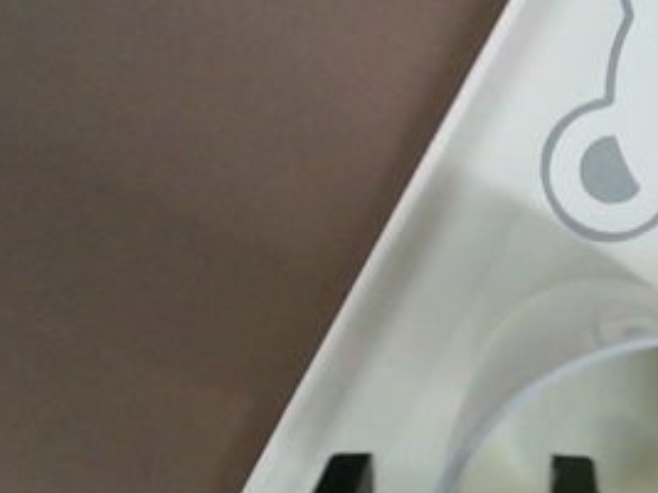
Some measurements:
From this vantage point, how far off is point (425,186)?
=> 0.207 meters
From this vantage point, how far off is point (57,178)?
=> 0.225 meters
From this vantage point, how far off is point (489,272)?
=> 0.213 meters
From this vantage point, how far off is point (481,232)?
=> 0.212 meters
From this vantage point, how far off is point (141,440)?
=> 0.233 meters
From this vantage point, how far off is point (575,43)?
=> 0.202 meters
